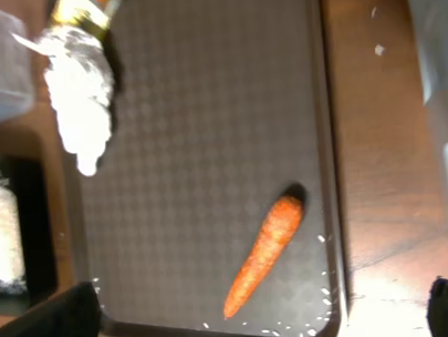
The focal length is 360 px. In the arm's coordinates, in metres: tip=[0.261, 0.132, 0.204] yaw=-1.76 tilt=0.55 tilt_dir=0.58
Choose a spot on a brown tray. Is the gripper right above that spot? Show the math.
Brown tray: at (221, 138)
Going straight down, the gripper lands at: (359, 214)
Offset right in the picture ~ -0.125 m
Offset up in the picture ~ 0.065 m
Picture right, in the arm's axes = (cos(yaw), sin(yaw)) = (cos(-1.76), sin(-1.76)) = (-0.188, -0.982)
Picture up, in the arm's axes = (-sin(yaw), cos(yaw)) = (0.982, -0.188)
Move = offset right * picture right + offset up * picture up = -0.125 * (-0.188, -0.982) + 0.065 * (0.982, -0.188) = (0.087, 0.111) m
Goal = tip + move = (0.261, 0.132) + (0.087, 0.111) = (0.348, 0.243) m
Length of the move = sqrt(0.087**2 + 0.111**2) = 0.141 m
Lined up (within 0.02 m)? 0.141 >= 0.02, so no
